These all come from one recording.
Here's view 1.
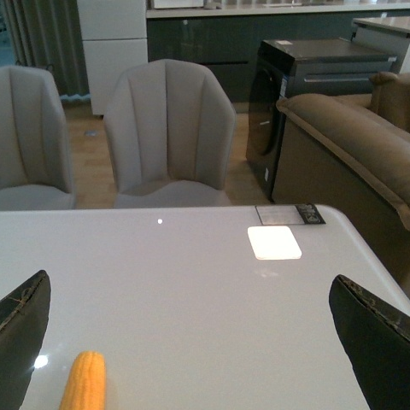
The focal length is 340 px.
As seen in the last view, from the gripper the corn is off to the left.
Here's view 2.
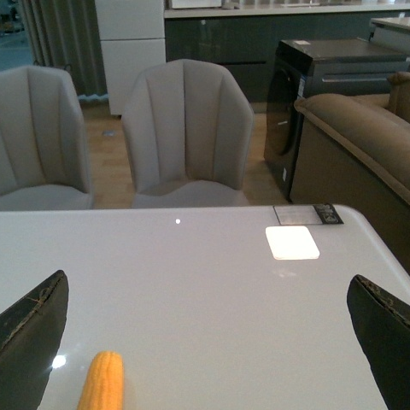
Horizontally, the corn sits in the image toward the left.
